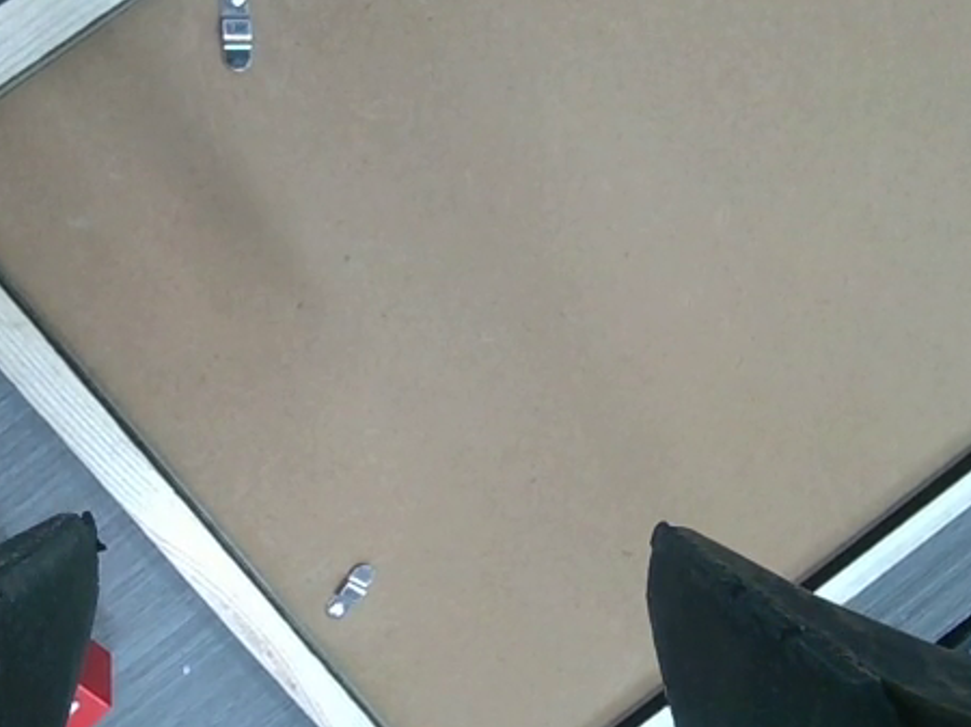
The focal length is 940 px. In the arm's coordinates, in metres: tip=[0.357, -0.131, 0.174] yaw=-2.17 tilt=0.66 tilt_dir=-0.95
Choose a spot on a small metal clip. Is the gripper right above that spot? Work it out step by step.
Small metal clip: at (236, 20)
Where the gripper would land: (252, 363)
Gap right in the image ≈ -0.001 m
Gap up in the image ≈ 0.100 m
Image right, in the arm's axes = (cos(yaw), sin(yaw)) = (cos(-2.17), sin(-2.17)) = (-0.564, -0.826)
Image up, in the arm's axes = (-sin(yaw), cos(yaw)) = (0.826, -0.564)
Move = gap right · image right + gap up · image up = -0.001 · (-0.564, -0.826) + 0.100 · (0.826, -0.564) = (0.083, -0.056) m
Target = tip + move = (0.357, -0.131) + (0.083, -0.056) = (0.440, -0.187) m
Distance to move = √(0.083² + (-0.056)²) = 0.100 m
Lined up (within 0.02 m)? 0.100 ≥ 0.02, so no
